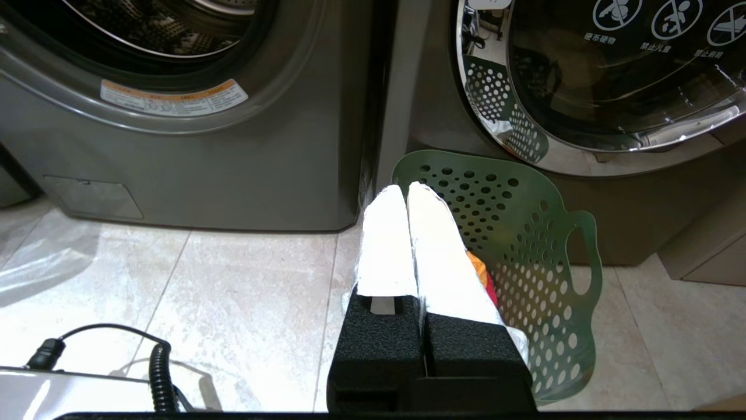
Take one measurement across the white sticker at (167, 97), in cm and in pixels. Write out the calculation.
Real size ≈ 24.7 cm
Edges: (101, 98), (247, 97)
Size in the image = √((247 − 101)² + (98 − 97)²) = 146 px
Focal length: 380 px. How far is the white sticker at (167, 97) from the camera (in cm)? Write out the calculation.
Depth = focal length × real size / size in the image = 380 × 24.7 / 146 = 64.3 cm
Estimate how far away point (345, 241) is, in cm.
88.5
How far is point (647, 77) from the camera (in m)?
0.519
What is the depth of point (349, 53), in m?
0.563
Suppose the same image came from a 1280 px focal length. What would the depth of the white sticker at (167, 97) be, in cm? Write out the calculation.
Depth = focal length × real size / size in the image = 1280 × 24.7 / 146 = 216.5 cm
